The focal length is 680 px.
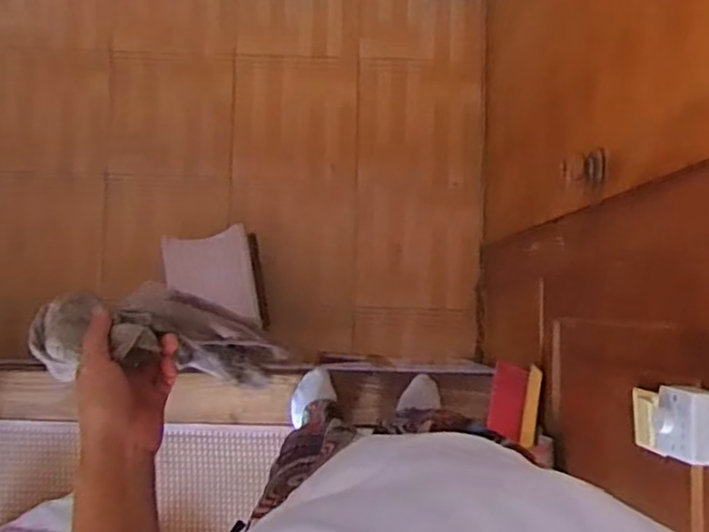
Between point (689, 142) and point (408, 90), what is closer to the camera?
point (689, 142)

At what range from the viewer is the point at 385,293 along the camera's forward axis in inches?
79.03

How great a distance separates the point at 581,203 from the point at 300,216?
38.06 inches

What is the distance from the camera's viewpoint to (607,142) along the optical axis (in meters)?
1.186

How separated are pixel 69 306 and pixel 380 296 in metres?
1.445

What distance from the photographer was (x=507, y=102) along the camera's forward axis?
185.1 cm

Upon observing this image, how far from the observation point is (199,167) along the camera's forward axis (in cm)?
203.2

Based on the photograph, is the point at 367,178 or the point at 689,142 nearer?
the point at 689,142

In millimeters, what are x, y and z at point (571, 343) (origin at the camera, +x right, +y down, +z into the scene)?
(420, 151, 1335)

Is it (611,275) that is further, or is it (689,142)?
(611,275)

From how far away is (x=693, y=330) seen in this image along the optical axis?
884mm

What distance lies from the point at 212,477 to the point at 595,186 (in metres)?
0.944

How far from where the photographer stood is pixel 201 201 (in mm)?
2031

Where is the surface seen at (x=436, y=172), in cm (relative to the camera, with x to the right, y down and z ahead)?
(23.7, -27.1, 199.8)

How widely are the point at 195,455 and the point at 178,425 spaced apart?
7.4 centimetres

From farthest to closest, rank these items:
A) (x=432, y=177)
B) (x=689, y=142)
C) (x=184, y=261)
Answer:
1. (x=432, y=177)
2. (x=184, y=261)
3. (x=689, y=142)

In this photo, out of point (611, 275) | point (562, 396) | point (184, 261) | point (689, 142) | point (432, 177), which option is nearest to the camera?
point (689, 142)

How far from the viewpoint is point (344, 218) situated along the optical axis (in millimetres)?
2025

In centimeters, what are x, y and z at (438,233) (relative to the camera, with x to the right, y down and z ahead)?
(24.5, -9.3, 199.3)

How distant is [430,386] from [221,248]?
0.624 metres

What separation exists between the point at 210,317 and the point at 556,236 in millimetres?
954

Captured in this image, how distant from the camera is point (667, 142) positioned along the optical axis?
3.197 ft

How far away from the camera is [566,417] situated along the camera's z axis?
1.357 m
